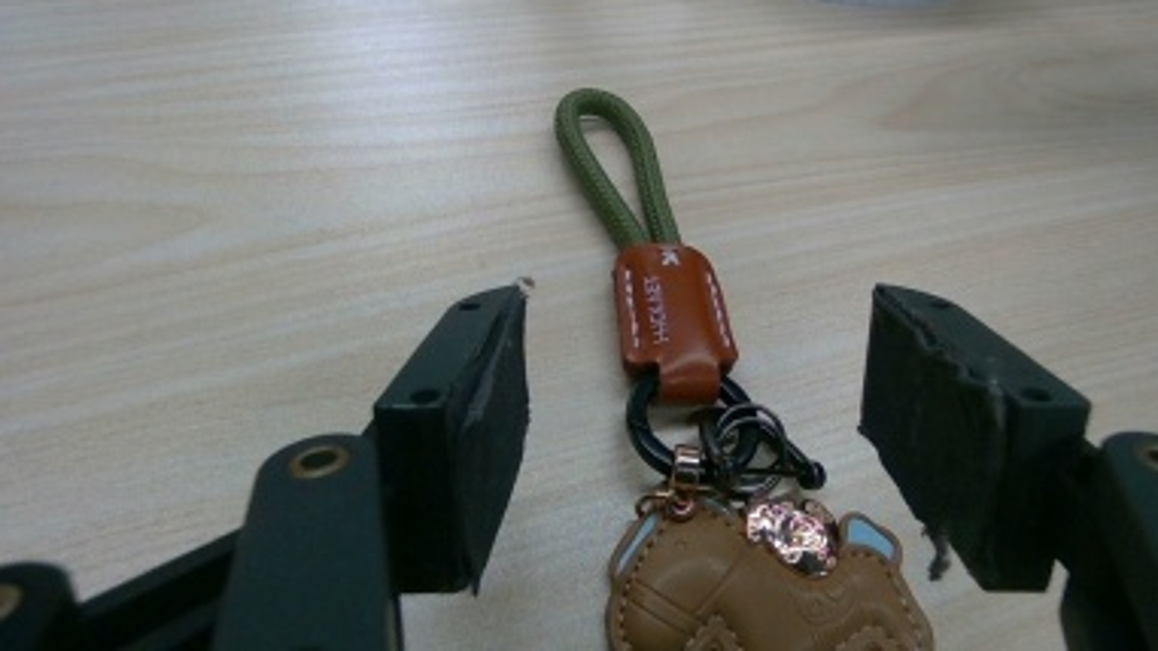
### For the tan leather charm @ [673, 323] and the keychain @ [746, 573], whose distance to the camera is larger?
The tan leather charm, by depth.

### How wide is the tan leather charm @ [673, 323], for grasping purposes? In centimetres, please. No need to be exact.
Close to 2 centimetres.

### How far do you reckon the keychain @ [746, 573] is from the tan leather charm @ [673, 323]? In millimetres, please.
About 51 millimetres.

